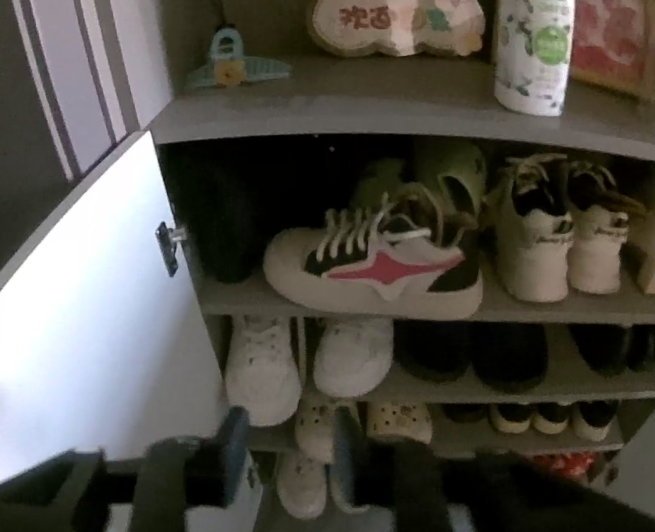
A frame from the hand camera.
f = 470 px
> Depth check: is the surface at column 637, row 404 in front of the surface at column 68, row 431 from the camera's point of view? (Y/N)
N.
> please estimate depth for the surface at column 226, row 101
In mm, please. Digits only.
439
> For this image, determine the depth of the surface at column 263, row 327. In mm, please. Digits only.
605
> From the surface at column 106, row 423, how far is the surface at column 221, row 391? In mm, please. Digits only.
283
